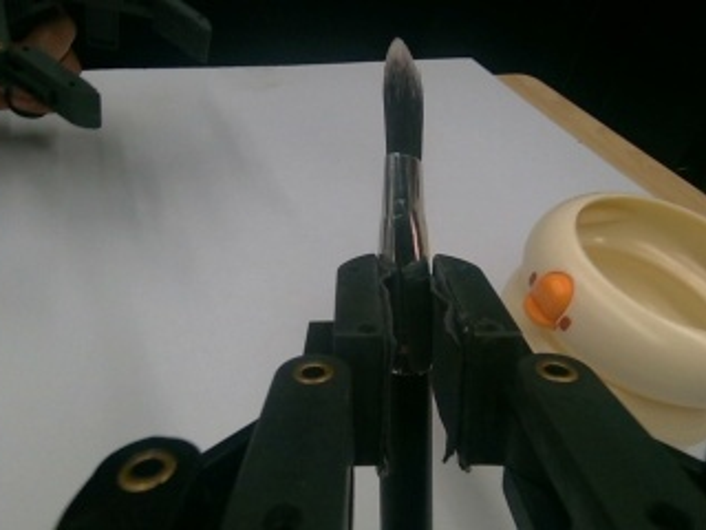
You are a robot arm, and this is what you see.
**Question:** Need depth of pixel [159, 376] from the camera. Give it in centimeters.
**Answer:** 23.2

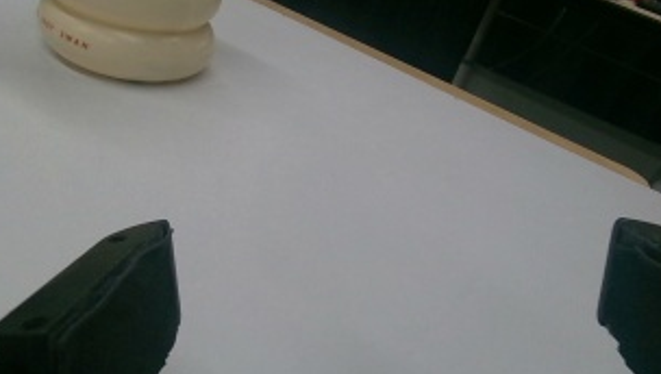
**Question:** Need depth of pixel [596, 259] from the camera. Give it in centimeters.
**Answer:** 27.0

